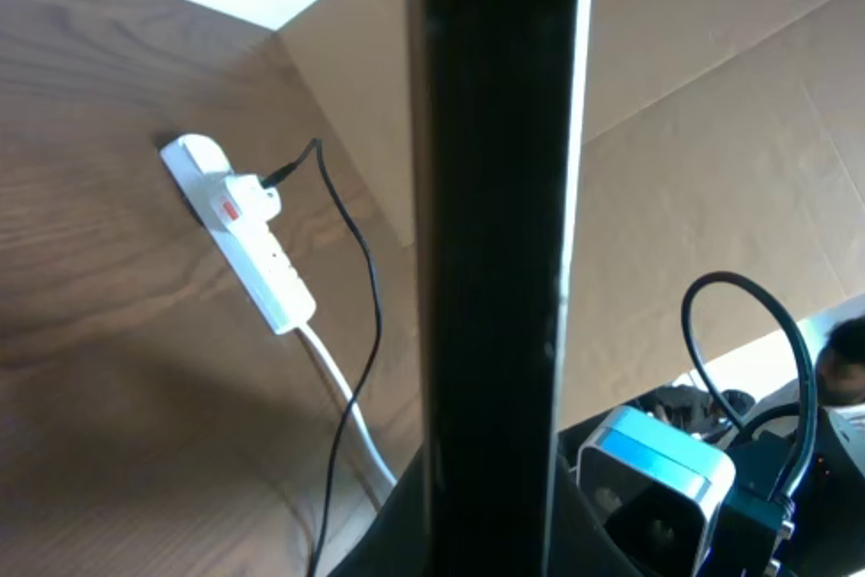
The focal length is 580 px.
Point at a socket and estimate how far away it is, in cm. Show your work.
Pixel: (193, 158)
Edges: (191, 135), (311, 317)
Span in the image = √((311 − 191)² + (317 − 135)²) = 218 px
Physical span ≈ 20.4 cm
Distance = focal length × physical span / span in the image = 580 × 20.4 / 218 = 54.3 cm
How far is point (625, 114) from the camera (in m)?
0.86
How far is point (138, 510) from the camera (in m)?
0.35
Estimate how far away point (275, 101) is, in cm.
80.3
